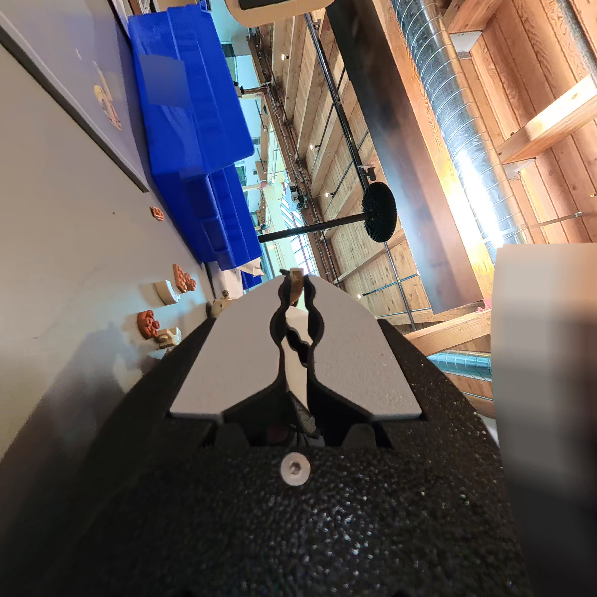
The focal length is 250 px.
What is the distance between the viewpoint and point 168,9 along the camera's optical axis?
0.32 meters

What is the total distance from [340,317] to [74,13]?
0.810 feet

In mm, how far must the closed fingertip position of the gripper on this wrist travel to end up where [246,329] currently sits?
61

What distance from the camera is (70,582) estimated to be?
0.04m

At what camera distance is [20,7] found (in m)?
0.10

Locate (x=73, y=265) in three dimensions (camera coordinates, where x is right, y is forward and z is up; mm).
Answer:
(-86, 96, 13)

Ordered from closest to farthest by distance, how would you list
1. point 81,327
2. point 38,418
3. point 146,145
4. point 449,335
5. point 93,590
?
point 93,590
point 38,418
point 81,327
point 146,145
point 449,335

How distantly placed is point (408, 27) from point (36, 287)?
2.99 m

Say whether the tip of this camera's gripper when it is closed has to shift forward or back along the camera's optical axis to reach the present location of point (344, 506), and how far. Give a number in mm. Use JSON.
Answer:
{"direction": "back", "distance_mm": 98}

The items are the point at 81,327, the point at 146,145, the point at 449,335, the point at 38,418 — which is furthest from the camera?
the point at 449,335

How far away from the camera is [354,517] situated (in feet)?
0.14

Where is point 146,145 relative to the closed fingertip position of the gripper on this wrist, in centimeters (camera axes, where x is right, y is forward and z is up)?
(-15.6, 11.6, 14.7)

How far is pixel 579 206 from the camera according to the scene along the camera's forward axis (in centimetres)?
190.1

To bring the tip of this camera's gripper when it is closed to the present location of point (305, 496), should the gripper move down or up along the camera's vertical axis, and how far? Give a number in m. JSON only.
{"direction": "down", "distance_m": 0.047}

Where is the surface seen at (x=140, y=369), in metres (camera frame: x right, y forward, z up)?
(-0.078, 0.123, -0.035)

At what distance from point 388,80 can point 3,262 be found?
3374 millimetres

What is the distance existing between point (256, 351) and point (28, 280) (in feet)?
0.23

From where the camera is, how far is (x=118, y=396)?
101 millimetres

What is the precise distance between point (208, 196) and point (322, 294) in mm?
217

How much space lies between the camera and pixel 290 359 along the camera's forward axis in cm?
16.3

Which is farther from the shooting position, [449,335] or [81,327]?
[449,335]

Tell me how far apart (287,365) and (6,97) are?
0.531 feet

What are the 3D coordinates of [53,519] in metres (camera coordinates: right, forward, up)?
(-0.061, 0.062, -0.055)

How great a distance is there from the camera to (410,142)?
2.41 metres

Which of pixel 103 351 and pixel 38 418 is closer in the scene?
pixel 38 418

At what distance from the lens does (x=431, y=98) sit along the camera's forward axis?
195.6 centimetres
